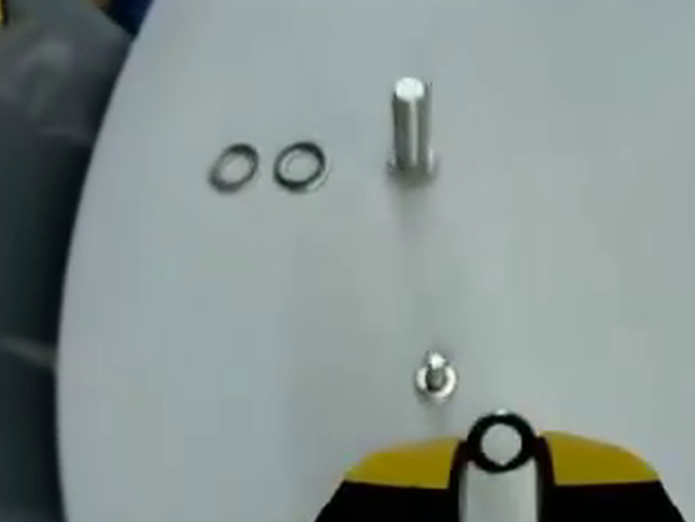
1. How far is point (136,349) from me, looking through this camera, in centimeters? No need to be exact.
In camera coordinates, point (136,349) has a depth of 26 centimeters.
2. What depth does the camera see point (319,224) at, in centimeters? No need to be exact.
Point (319,224) is at a depth of 27 centimeters.
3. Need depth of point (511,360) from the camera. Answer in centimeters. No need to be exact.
The picture puts point (511,360) at a depth of 23 centimeters.
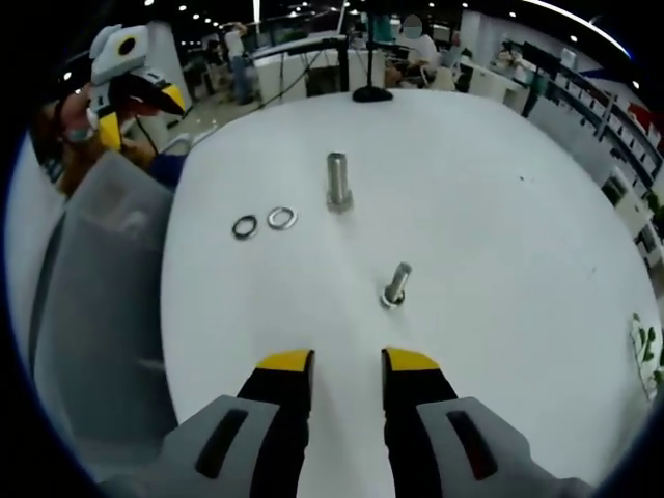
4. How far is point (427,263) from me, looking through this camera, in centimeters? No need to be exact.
In camera coordinates, point (427,263) has a depth of 21 centimeters.
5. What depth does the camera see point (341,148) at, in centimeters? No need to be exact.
Point (341,148) is at a depth of 32 centimeters.
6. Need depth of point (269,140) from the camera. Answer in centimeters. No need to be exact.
The picture puts point (269,140) at a depth of 36 centimeters.
